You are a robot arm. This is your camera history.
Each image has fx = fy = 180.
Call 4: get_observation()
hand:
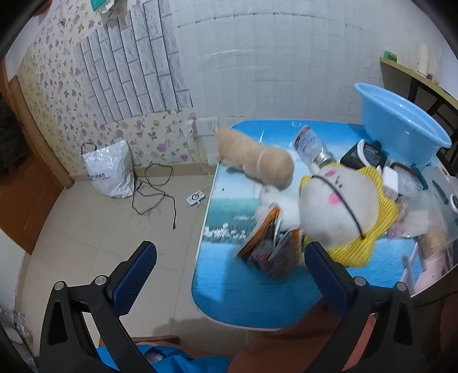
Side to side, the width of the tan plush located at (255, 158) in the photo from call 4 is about 43 millimeters.
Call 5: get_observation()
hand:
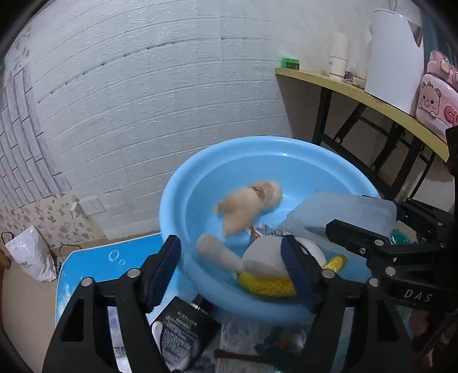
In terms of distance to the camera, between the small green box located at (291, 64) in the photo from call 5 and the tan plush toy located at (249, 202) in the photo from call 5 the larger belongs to the small green box.
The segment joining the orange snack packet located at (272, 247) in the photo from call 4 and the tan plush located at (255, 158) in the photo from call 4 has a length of 109 millimeters.
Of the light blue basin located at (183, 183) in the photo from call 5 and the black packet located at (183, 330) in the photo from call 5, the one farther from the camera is the light blue basin.
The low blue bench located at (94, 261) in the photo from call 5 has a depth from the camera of 207 millimeters.
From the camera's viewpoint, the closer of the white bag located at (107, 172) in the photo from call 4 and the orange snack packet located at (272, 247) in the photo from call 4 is the orange snack packet.
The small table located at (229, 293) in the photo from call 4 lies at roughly 139 millimeters from the camera.
